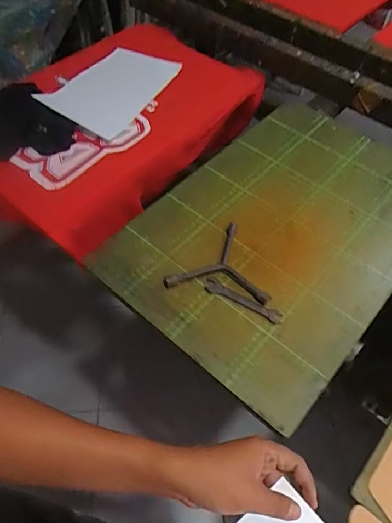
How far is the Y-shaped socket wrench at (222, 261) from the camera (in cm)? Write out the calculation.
Opposite edges: (165, 288), (257, 288)
Physical span across the view ≈ 14.6 cm
Span in pixels = 257 - 165 = 92 px
Focal length ≈ 410 px
Distance from the camera = focal length × physical span / span in pixels = 410 × 14.6 / 92 = 65.1 cm
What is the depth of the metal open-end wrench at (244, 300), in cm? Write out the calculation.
Opposite edges: (202, 280), (281, 319)
Physical span across the view ≈ 13.2 cm
Span in pixels = √((281 - 202)² + (319 - 280)²) = 88 px
Distance from the camera = focal length × physical span / span in pixels = 410 × 13.2 / 88 = 61.5 cm
